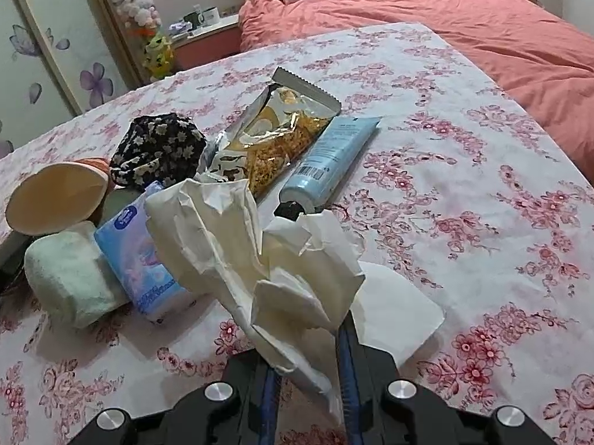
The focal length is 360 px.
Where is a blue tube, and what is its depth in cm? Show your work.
Position in the image: (326, 162)
Opposite edges: (307, 151), (344, 176)
Size in the image = √((344 - 307)² + (176 - 151)²) = 45 px
Real size ≈ 2.8 cm
Distance from the camera = focal length × real size / size in the image = 360 × 2.8 / 45 = 22.4 cm
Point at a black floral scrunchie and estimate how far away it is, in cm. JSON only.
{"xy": [159, 149], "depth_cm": 22.6}
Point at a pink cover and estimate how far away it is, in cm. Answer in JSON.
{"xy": [571, 81], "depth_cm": 70.3}
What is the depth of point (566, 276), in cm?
14.5
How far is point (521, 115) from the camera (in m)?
0.234
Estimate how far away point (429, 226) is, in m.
0.184
